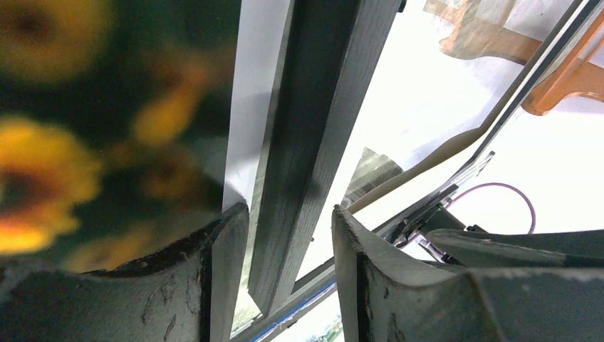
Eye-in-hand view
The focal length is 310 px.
Is the surface at (162, 122) at a shallower depth than the surface at (454, 45)?
yes
Is the surface at (87, 104) at a shallower depth than the surface at (235, 254)?
yes
Is the surface at (300, 315) at a shallower depth than the surface at (461, 43)?
no
The surface at (183, 315) is how far from the camera, in mm?
The surface at (183, 315) lies at roughly 69 mm from the camera.
